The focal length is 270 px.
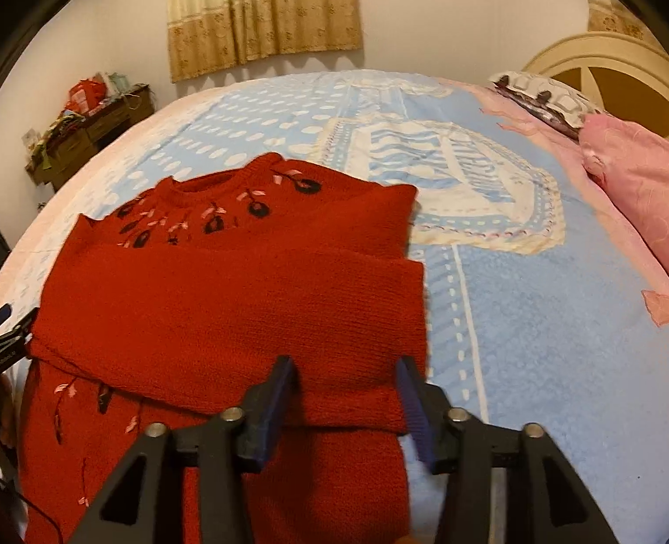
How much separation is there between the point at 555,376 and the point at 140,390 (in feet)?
0.743

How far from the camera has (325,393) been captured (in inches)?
4.10

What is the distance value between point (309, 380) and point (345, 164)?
233 millimetres

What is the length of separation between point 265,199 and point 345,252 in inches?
4.61

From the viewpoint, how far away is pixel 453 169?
26.5cm

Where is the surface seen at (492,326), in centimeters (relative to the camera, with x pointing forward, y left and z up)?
(13.1, -9.0, -3.0)

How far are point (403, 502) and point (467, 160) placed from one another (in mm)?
339

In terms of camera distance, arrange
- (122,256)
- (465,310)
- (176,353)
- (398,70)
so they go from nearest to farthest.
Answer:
(176,353)
(465,310)
(122,256)
(398,70)

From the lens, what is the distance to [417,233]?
0.643ft

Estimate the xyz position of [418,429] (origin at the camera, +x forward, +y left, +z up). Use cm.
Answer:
(7.4, -2.7, -5.1)

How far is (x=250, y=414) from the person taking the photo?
0.073 metres

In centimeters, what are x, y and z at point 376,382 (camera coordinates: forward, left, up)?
(10.6, -1.8, -4.7)

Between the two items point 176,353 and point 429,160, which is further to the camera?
point 429,160

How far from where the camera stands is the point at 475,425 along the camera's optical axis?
62mm

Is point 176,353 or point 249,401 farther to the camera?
point 176,353

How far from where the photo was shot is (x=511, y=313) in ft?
0.445

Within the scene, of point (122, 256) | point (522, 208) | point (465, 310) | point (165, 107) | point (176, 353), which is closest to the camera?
point (176, 353)

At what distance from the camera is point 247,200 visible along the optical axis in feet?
0.751

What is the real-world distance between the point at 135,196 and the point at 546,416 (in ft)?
1.583

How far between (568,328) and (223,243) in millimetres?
249

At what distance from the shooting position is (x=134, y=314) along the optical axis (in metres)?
0.137

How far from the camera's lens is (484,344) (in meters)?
0.124
